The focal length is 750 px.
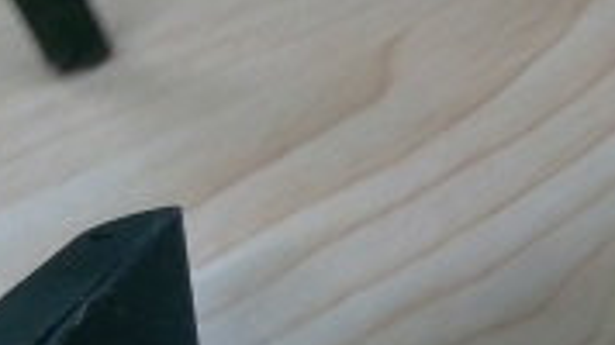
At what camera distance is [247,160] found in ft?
0.551

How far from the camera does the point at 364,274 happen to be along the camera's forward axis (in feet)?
0.482

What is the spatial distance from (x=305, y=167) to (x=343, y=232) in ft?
0.062

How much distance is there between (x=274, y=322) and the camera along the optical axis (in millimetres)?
146

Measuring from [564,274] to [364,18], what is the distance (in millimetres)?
84

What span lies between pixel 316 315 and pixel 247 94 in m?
0.059

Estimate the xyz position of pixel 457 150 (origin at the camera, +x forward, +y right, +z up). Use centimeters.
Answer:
(16.2, 3.3, 0.5)

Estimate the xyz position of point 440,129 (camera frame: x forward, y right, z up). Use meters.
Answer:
(0.165, 0.030, 0.010)

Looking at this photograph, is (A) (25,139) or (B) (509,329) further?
(A) (25,139)

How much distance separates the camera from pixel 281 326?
0.145 metres

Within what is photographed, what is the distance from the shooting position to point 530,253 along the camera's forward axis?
0.474 ft

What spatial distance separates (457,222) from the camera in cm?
15.1

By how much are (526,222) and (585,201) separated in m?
0.014

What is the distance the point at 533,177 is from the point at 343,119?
0.044m

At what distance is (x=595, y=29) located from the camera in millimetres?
178

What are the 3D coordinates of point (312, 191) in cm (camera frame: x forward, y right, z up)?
(16.0, 0.2, -0.4)

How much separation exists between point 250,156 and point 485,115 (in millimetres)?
53

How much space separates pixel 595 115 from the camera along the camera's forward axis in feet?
0.532

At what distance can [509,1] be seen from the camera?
0.615ft
